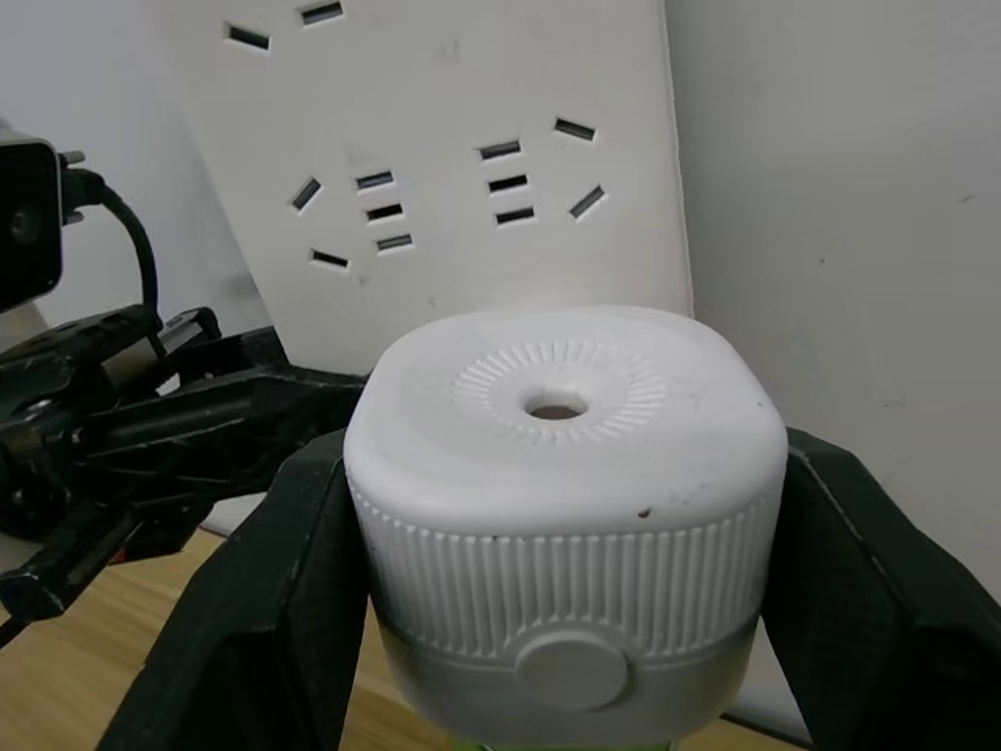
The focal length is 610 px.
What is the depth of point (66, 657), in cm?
40.7
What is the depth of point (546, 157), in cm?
10.5
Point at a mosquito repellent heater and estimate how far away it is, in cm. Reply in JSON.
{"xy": [565, 501], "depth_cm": 6.3}
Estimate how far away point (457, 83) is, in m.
0.10
